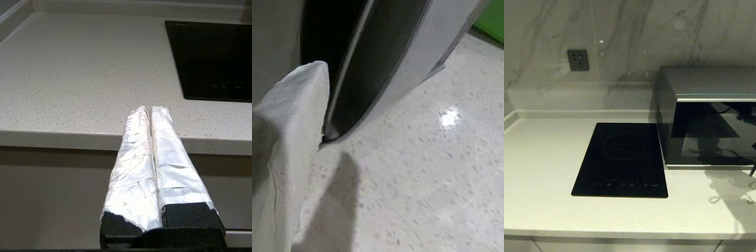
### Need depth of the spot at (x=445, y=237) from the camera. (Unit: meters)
0.294

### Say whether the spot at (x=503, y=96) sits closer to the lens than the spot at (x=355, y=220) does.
no

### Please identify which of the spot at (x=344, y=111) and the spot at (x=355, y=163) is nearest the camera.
spot at (x=344, y=111)

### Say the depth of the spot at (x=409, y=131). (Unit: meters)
0.324

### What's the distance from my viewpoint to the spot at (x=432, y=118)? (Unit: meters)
0.334

